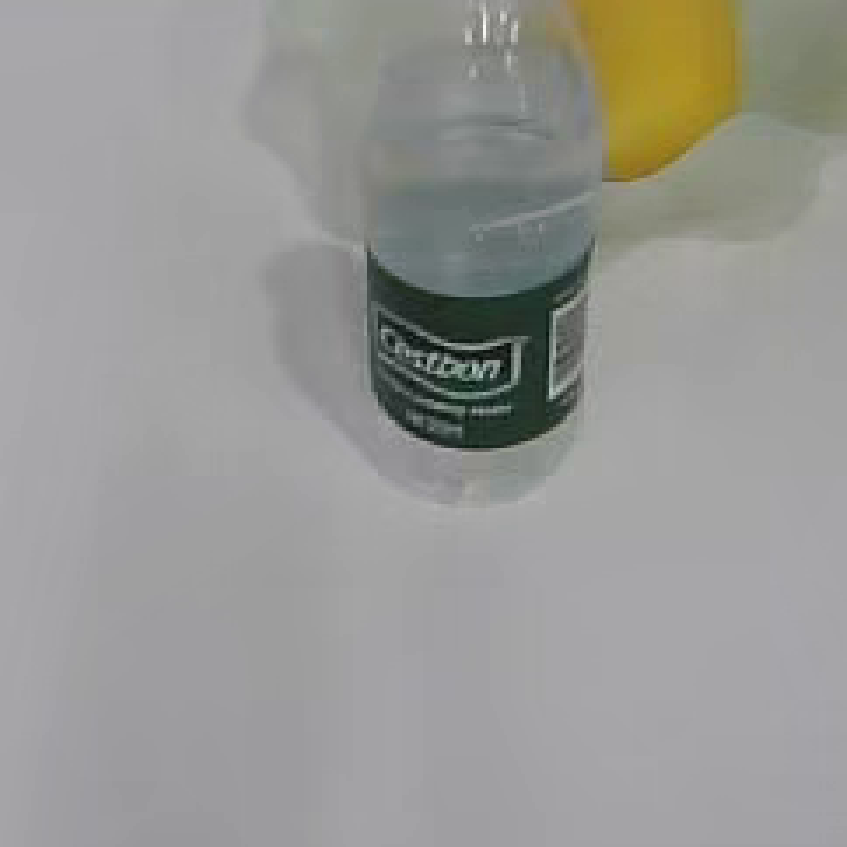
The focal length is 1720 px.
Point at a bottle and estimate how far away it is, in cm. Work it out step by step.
Position in the image: (481, 162)
Edge pixels: (365, 168), (600, 168)
Size in pixels = 600 - 365 = 235 px
Physical size ≈ 5.6 cm
Distance = focal length × physical size / size in pixels = 1720 × 5.6 / 235 = 41.0 cm
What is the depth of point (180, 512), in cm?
48.0
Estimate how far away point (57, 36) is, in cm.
64.4
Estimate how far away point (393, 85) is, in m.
0.402
